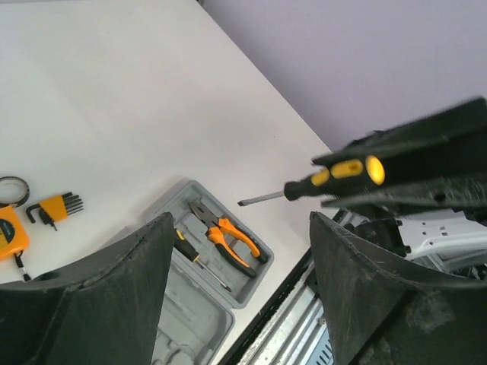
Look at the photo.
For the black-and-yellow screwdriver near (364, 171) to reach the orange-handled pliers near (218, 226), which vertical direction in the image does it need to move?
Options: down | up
down
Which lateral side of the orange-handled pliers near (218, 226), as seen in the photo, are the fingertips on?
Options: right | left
right
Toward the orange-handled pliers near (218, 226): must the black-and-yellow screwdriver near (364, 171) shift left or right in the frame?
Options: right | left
left
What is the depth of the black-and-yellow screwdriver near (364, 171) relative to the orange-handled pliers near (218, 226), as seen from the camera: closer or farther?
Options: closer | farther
closer
